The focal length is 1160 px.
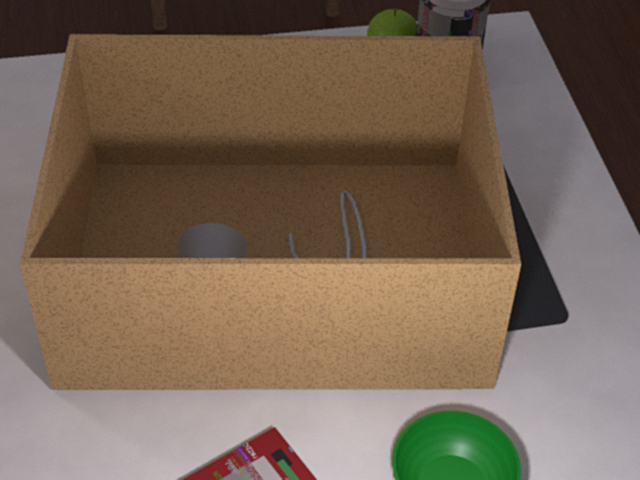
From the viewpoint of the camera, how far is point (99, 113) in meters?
1.188

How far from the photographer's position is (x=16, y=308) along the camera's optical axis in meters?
1.109

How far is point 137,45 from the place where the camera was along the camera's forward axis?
112.6cm

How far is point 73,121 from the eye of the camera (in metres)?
1.109

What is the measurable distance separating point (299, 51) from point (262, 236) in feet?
0.621

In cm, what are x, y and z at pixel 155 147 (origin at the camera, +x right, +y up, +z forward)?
(-17.4, 9.8, 122.4)

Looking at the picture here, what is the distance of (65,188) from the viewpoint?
107.0 centimetres

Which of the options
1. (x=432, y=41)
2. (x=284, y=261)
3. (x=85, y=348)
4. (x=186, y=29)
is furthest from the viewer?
(x=186, y=29)

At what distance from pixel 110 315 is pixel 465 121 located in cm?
43.2

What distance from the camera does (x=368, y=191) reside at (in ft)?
4.001

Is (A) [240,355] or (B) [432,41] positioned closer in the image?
(A) [240,355]

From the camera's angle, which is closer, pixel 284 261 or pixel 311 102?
pixel 284 261

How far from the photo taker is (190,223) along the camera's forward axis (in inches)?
46.58

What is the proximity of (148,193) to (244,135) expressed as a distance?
0.386ft

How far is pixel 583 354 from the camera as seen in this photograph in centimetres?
108.3

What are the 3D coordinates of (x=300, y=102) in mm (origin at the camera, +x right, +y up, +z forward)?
(-20, 141, 1182)

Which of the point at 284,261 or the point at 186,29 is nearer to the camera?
the point at 284,261

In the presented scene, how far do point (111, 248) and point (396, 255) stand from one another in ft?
0.937

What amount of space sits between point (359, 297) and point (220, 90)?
32.1 centimetres

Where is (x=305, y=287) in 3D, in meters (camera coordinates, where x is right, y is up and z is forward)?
(-0.012, -0.039, 0.944)

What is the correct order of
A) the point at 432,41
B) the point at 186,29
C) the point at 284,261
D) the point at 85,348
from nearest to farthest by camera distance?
1. the point at 284,261
2. the point at 85,348
3. the point at 432,41
4. the point at 186,29

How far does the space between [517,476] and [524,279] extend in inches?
9.85

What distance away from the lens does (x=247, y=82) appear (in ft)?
3.811
